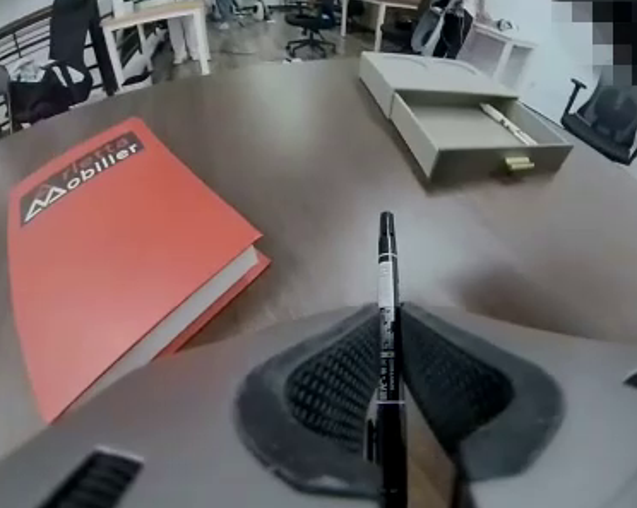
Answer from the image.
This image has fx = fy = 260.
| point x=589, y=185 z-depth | 22 centimeters |
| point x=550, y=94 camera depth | 150 centimeters |
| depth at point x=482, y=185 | 23 centimeters |
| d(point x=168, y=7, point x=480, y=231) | 251 centimeters |
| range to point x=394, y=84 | 27 centimeters |
